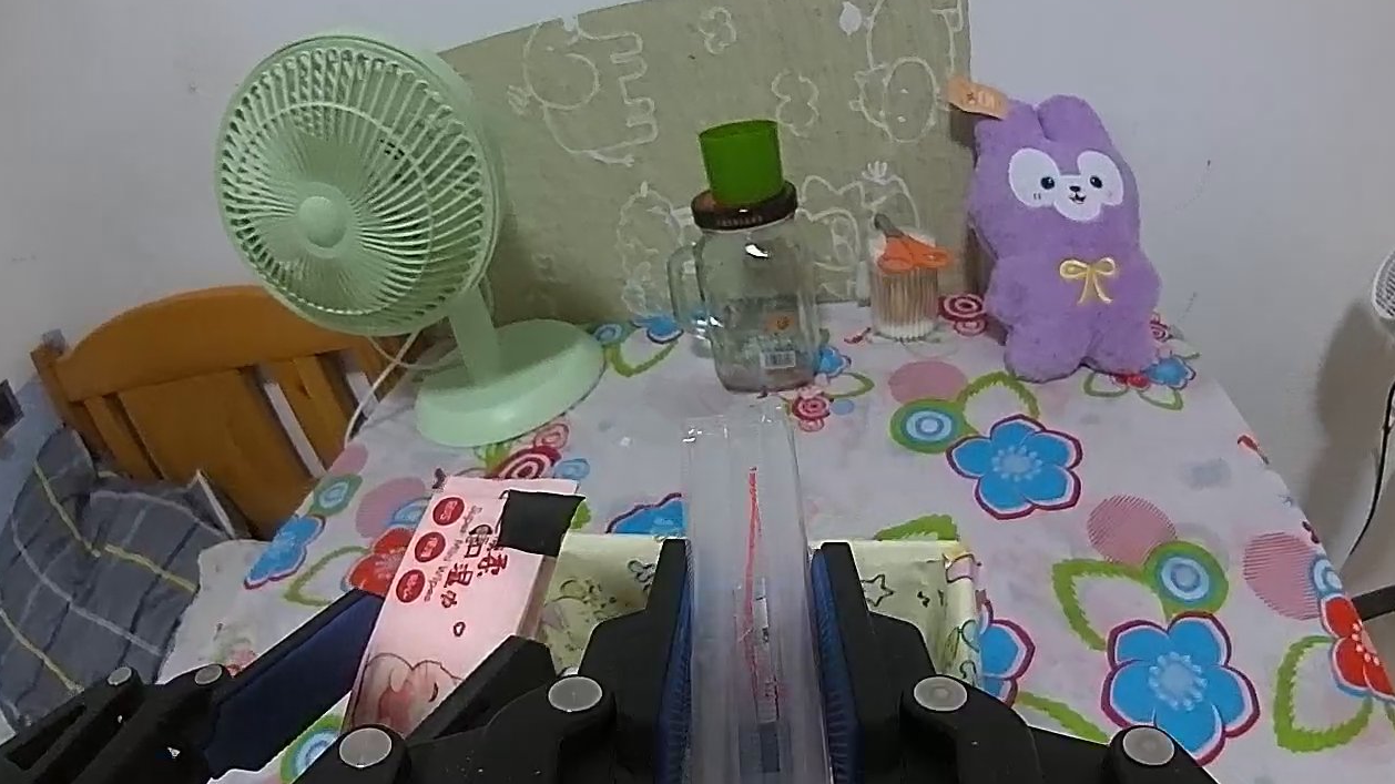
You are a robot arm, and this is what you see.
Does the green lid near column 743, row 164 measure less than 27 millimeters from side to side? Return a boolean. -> false
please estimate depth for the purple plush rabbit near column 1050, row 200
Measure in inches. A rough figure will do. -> 17 inches
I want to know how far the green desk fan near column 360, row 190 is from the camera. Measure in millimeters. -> 339 millimeters
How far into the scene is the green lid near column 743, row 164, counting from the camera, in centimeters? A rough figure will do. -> 41 centimeters
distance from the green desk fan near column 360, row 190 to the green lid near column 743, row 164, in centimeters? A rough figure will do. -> 24 centimeters
